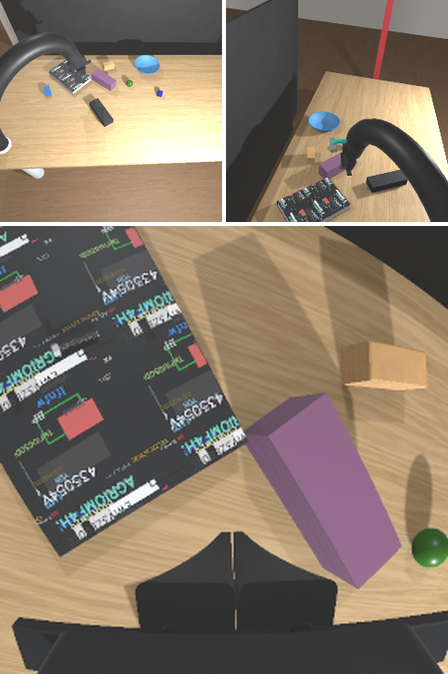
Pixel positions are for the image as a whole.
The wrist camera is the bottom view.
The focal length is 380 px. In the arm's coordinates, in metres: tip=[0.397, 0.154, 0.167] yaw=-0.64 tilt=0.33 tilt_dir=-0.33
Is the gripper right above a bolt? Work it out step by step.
Bolt: at (71, 343)
Where the gripper would land: (176, 498)
Gap right in the picture ≈ -0.074 m
Gap up in the picture ≈ 0.112 m
Picture right, in the arm's axes = (cos(yaw), sin(yaw)) = (cos(-0.64), sin(-0.64)) = (0.802, -0.597)
Picture up, in the arm's axes = (-sin(yaw), cos(yaw)) = (0.597, 0.802)
Move = gap right * picture right + gap up * picture up = -0.074 * (0.802, -0.597) + 0.112 * (0.597, 0.802) = (0.008, 0.134) m
New position = tip + move = (0.397, 0.154) + (0.008, 0.134) = (0.405, 0.288) m
Length of the move = sqrt(0.008^2 + 0.134^2) = 0.134 m
Lined up (within 0.02 m)? 0.134 >= 0.02, so no
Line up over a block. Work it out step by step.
Block: at (324, 487)
Where the gripper would land: (176, 498)
Gap right in the picture ≈ 0.095 m
Gap up in the picture ≈ 0.011 m
Picture right, in the arm's axes = (cos(yaw), sin(yaw)) = (cos(-0.64), sin(-0.64)) = (0.802, -0.597)
Picture up, in the arm's axes = (-sin(yaw), cos(yaw)) = (0.597, 0.802)
Move = gap right * picture right + gap up * picture up = 0.095 * (0.802, -0.597) + 0.011 * (0.597, 0.802) = (0.083, -0.048) m
New position = tip + move = (0.397, 0.154) + (0.083, -0.048) = (0.480, 0.106) m
Length of the move = sqrt(0.083^2 + (-0.048)^2) = 0.096 m
Lined up already (within 0.02 m)? 0.096 >= 0.02, so no
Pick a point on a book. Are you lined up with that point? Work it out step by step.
Book: at (100, 390)
Where the gripper would land: (176, 498)
Gap right in the picture ≈ -0.056 m
Gap up in the picture ≈ 0.080 m
Picture right, in the arm's axes = (cos(yaw), sin(yaw)) = (cos(-0.64), sin(-0.64)) = (0.802, -0.597)
Picture up, in the arm's axes = (-sin(yaw), cos(yaw)) = (0.597, 0.802)
Move = gap right * picture right + gap up * picture up = -0.056 * (0.802, -0.597) + 0.080 * (0.597, 0.802) = (0.003, 0.098) m
New position = tip + move = (0.397, 0.154) + (0.003, 0.098) = (0.400, 0.252) m
Length of the move = sqrt(0.003^2 + 0.098^2) = 0.098 m
Lined up (within 0.02 m)? 0.098 >= 0.02, so no
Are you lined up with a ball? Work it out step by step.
Ball: at (430, 547)
Where the gripper would land: (176, 498)
Gap right in the picture ≈ 0.245 m
Gap up in the picture ≈ -0.063 m
Picture right, in the arm's axes = (cos(yaw), sin(yaw)) = (cos(-0.64), sin(-0.64)) = (0.802, -0.597)
Picture up, in the arm's axes = (-sin(yaw), cos(yaw)) = (0.597, 0.802)
Move = gap right * picture right + gap up * picture up = 0.245 * (0.802, -0.597) + (-0.063) * (0.597, 0.802) = (0.159, -0.197) m
New position = tip + move = (0.397, 0.154) + (0.159, -0.197) = (0.556, -0.043) m
Length of the move = sqrt(0.159^2 + (-0.197)^2) = 0.253 m
Lined up (within 0.02 m)? 0.253 >= 0.02, so no
